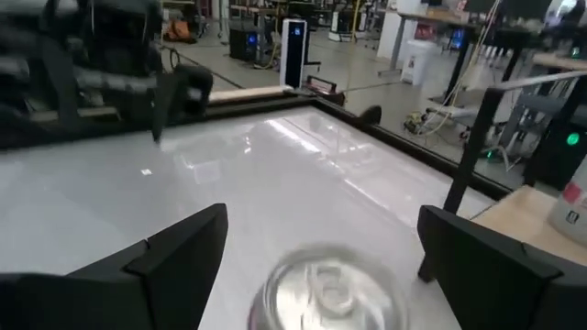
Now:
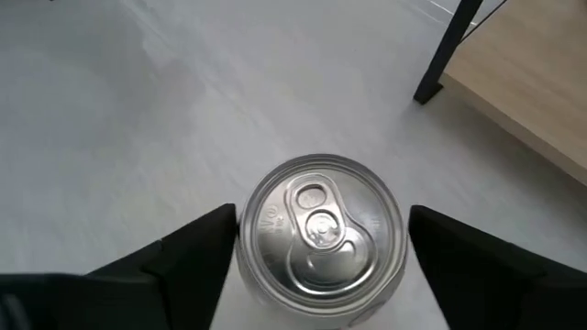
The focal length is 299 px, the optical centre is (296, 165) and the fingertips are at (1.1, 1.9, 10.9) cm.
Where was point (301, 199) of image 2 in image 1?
[319, 277]
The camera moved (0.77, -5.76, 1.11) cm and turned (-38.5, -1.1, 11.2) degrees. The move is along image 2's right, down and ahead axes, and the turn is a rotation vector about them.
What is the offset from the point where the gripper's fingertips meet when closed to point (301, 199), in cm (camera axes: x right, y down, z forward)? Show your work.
Same point in image 1: (319, 277)
Lens distortion: small
With the camera's turn undone = (319, 277) rotated by (38.5, 1.1, -11.2) degrees = (326, 62)
Parallax in y = 62 - 199 = -137 px
Pixels from centre = 62 - 165 = -103 px
Depth = (focal length * move down - pixels from centre * move ahead) / parallax = (299 * (-5.76) - (-103) * 1.11) / (-137) = (-1722.24 - (-114.33)) / (-137) = -1607.91 / (-137) = 11.7 cm
Right of the camera = (x - centre x) * depth / focal length = (301 - 296) * 11.7 / 299 = 0.2 cm
Down from the camera = (y - centre y) * depth / focal length = (199 - 165) * 11.7 / 299 = 1.3 cm
Offset = (right, down, depth) - fingertips = (0.2, 1.3, 11.7) - (1.1, 1.9, 10.9) = (-0.9, -0.6, 0.8) cm
Between the fingers? maybe
